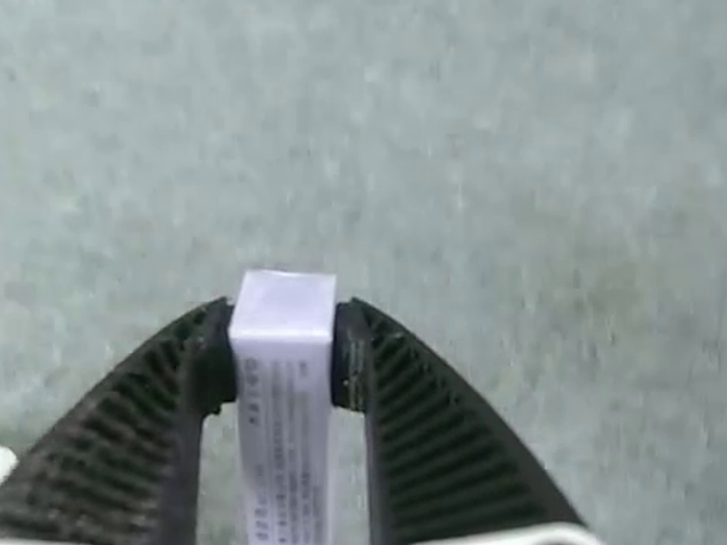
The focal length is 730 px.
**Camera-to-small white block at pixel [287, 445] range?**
The camera is 13.8cm from the small white block at pixel [287, 445].

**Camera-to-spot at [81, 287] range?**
The camera is 27.8cm from the spot at [81, 287].

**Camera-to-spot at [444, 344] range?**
The camera is 29.0cm from the spot at [444, 344].

